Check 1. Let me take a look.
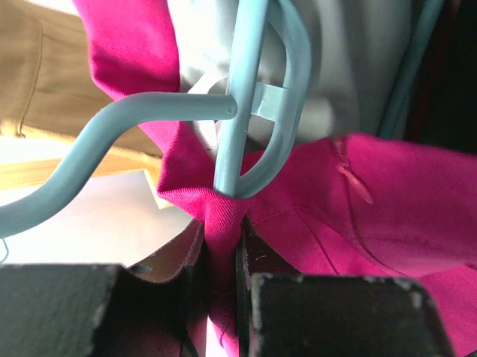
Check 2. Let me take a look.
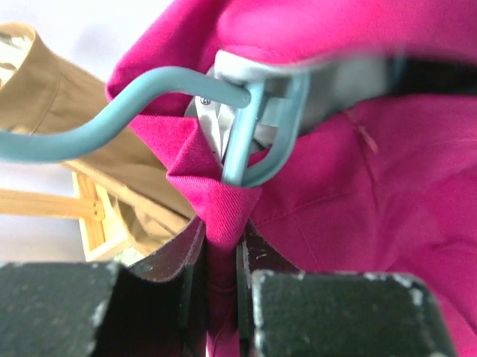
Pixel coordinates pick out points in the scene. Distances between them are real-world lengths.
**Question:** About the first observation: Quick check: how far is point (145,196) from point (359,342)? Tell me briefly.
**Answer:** Looks like 73.1 cm.

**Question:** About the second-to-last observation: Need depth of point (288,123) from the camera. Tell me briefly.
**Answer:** Its depth is about 11.5 cm.

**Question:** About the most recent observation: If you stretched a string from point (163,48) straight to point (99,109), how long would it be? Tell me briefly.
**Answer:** 31.5 cm or so.

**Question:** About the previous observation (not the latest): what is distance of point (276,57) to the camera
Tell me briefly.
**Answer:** About 11.4 cm.

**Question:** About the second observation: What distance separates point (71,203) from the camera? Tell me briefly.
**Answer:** 65.3 cm from the camera.

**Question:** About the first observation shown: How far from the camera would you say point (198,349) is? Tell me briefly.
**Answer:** Depth: 8.7 cm.

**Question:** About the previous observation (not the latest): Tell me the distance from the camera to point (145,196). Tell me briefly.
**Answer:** I'd estimate 71.9 cm.

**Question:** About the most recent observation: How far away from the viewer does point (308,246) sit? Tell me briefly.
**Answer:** The camera is 17.0 cm from point (308,246).

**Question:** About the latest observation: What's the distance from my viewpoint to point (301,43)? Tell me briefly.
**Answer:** 9.3 cm from the camera.

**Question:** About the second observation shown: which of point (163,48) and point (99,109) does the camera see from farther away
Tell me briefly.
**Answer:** Point (99,109) sits farther back.

